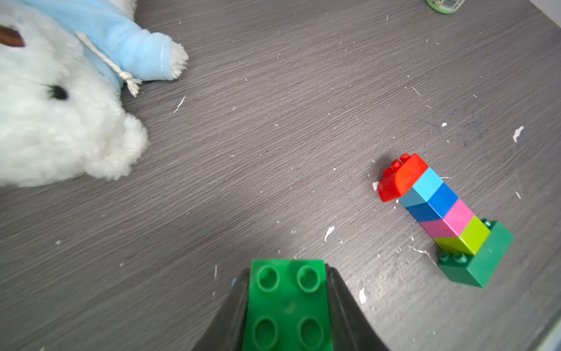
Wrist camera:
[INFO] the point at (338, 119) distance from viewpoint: 246 mm
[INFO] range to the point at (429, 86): 283 mm
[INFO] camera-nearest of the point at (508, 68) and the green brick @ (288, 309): the green brick @ (288, 309)
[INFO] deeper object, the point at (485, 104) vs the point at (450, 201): the point at (485, 104)
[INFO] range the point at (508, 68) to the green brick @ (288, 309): 481 mm
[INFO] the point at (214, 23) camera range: 274 mm
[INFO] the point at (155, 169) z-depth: 200 mm
